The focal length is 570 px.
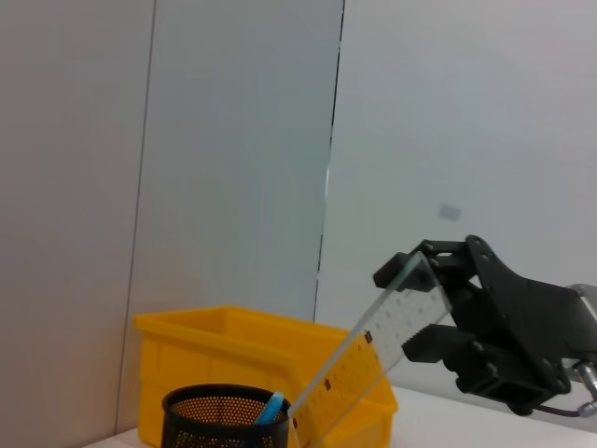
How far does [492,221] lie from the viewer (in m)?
0.813

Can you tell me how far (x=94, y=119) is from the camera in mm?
522

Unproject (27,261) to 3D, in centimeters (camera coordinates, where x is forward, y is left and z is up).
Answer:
(47.4, 21.9, -2.9)

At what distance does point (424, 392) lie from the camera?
842 mm

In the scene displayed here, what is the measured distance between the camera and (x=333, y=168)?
93.2 centimetres

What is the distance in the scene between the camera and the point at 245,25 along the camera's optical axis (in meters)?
0.715

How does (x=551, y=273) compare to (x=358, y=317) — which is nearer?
(x=551, y=273)

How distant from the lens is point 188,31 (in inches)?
24.59

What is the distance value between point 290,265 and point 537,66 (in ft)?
1.465

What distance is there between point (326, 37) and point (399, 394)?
1.820ft

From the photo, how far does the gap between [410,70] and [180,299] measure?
0.506m

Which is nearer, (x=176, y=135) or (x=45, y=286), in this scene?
(x=45, y=286)

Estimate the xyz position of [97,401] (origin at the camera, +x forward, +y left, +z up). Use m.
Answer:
(0.550, 0.187, -0.168)

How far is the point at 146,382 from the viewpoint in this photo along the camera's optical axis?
54.3 centimetres

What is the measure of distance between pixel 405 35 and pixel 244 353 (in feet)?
2.018

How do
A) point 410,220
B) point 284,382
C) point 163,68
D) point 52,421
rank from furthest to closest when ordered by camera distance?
point 410,220
point 163,68
point 52,421
point 284,382

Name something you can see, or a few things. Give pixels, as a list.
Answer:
- ruler (366, 351)

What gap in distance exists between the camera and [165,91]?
1.964ft
